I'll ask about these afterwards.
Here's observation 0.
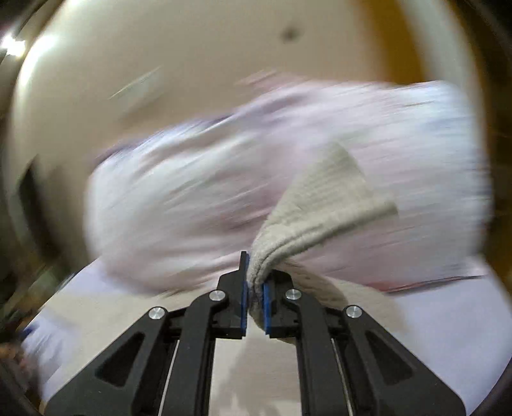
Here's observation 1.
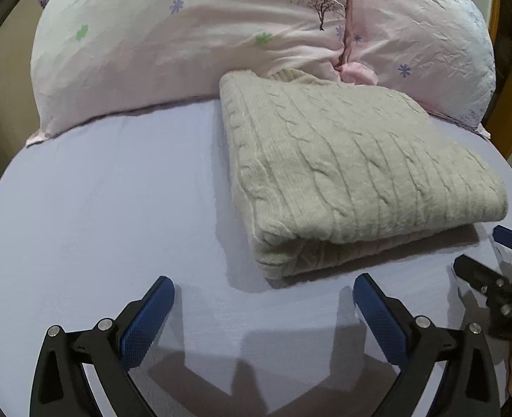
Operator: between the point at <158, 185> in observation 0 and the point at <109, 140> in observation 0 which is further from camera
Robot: the point at <109, 140> in observation 0
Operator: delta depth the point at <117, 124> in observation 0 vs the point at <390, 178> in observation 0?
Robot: around 24.0 cm
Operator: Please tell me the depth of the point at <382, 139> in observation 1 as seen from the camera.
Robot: around 10.9 cm
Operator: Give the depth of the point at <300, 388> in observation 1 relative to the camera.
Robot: around 8.2 cm
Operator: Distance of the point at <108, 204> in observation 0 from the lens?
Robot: around 33.9 cm
